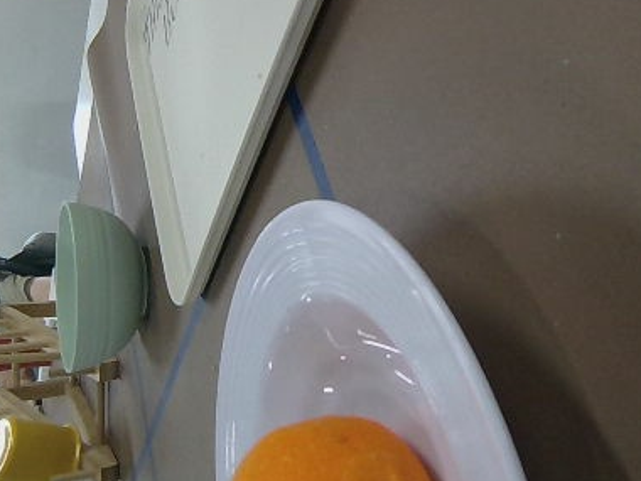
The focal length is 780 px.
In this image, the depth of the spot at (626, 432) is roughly 6.8 inches.
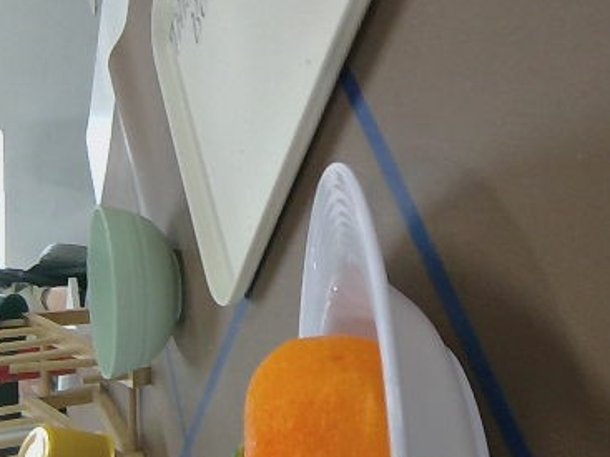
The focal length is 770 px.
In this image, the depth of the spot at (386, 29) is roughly 11.4 inches.
